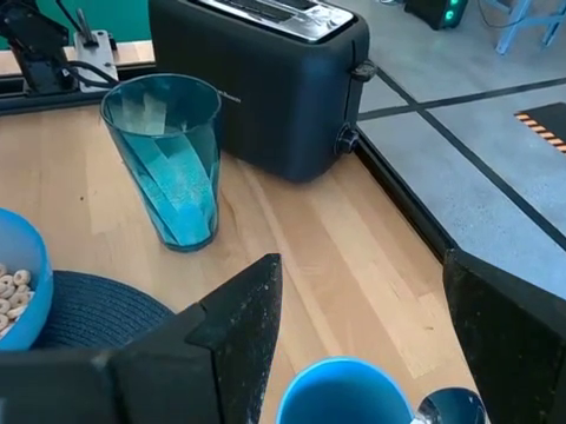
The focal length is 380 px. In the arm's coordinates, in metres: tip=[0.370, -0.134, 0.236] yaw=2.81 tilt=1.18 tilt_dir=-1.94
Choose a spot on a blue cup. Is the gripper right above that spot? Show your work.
Blue cup: at (343, 395)
Going straight down, the gripper lands: below the picture
Error right in the picture: about 0.024 m
Error up in the picture: about 0.032 m
Picture right, in the arm's axes = (cos(yaw), sin(yaw)) = (cos(2.81), sin(2.81)) = (-0.946, 0.326)
Picture up, in the arm's axes = (-sin(yaw), cos(yaw)) = (-0.326, -0.946)
Move = error right * picture right + error up * picture up = 0.024 * (-0.946, 0.326) + 0.032 * (-0.326, -0.946) = (-0.033, -0.022) m
New position = tip + move = (0.370, -0.134) + (-0.033, -0.022) = (0.337, -0.156) m
Length of the move = sqrt((-0.033)^2 + (-0.022)^2) = 0.040 m
Lined up (within 0.02 m)? 0.040 >= 0.02, so no
